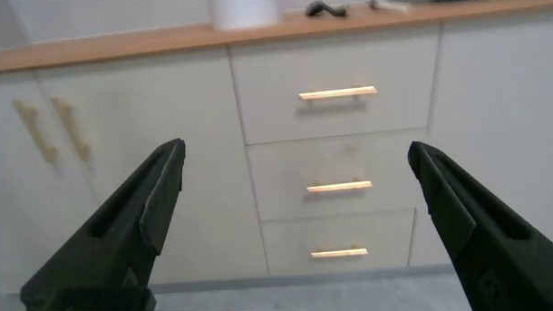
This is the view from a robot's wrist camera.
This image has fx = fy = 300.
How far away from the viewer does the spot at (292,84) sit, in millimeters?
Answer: The spot at (292,84) sits about 617 mm away.
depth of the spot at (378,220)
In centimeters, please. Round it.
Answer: Around 81 cm.
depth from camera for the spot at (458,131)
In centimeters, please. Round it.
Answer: Approximately 68 cm.
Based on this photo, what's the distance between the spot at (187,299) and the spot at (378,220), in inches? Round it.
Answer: approx 25 in
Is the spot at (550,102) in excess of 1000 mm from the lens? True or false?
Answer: False
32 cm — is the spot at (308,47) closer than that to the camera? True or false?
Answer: False
